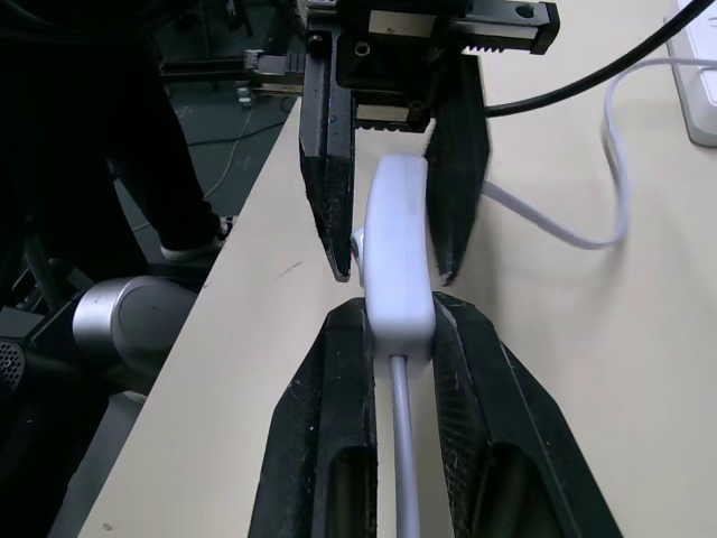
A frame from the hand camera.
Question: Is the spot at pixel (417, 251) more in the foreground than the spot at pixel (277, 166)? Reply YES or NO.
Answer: YES

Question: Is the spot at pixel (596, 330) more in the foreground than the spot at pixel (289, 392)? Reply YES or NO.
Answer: NO

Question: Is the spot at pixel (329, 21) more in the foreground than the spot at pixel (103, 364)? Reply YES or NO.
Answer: YES

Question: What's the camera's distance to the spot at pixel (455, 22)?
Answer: 128 mm

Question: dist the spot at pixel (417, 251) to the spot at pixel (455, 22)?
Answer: 77 mm

